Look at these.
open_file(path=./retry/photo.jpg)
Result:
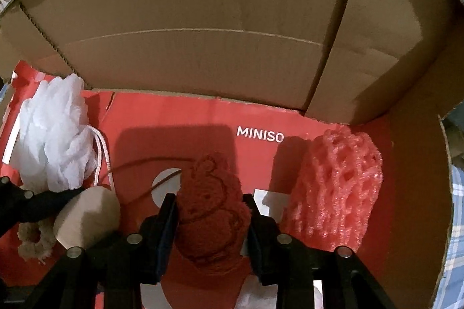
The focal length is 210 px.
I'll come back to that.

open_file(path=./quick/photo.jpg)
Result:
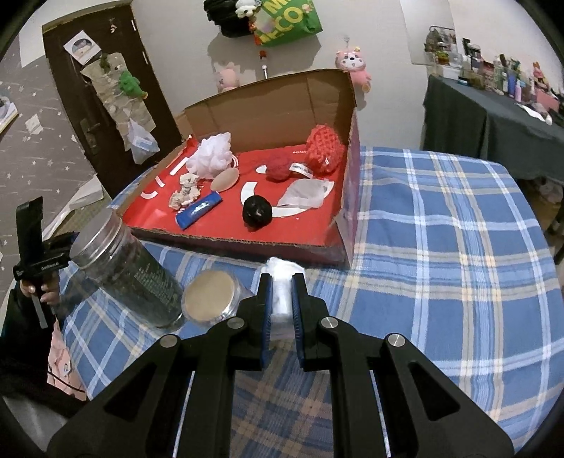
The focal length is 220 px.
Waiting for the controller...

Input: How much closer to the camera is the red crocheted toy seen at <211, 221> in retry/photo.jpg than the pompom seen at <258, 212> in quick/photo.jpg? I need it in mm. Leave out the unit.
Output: 152
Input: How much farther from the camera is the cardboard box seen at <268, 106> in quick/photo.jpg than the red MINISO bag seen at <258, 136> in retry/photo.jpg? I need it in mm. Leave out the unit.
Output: 208
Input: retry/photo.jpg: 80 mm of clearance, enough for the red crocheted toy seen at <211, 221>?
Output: yes
